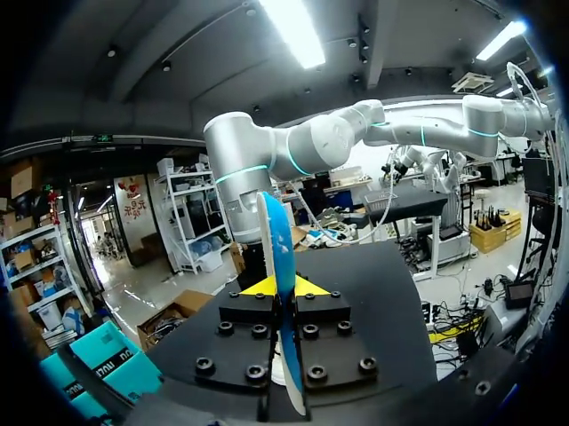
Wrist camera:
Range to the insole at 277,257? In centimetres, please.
9.4
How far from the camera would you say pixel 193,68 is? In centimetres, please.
224.4
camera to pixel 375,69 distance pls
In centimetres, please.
264.9
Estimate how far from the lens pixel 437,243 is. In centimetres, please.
122.0
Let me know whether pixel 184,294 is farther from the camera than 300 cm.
nope
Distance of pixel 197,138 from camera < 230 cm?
nope
